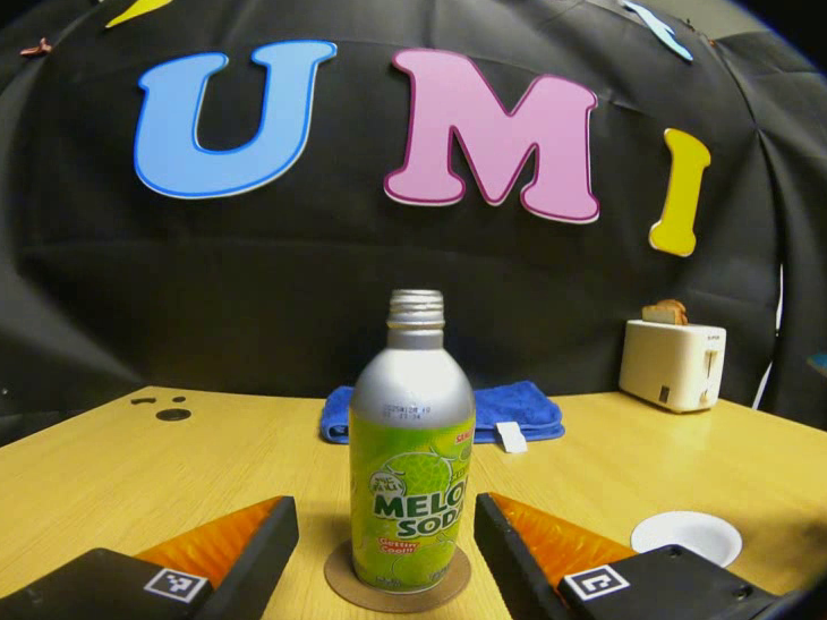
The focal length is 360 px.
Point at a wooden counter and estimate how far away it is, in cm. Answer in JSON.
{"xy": [113, 486], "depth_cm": 24.1}
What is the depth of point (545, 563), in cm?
8.3
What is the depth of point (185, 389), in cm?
53.5
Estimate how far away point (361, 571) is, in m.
0.167
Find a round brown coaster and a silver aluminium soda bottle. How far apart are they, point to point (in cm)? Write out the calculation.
Round brown coaster: at (397, 602), depth ≈ 15.1 cm
Silver aluminium soda bottle: at (411, 452), depth ≈ 14.3 cm
Gap in the image plane ≈ 11.5 cm
Depth gap = 15.1 − 14.3 = 0.8 cm
Distance = √(gap in the image plane² + depth gap²) = √(11.5² + 0.8²) = 11.5 cm
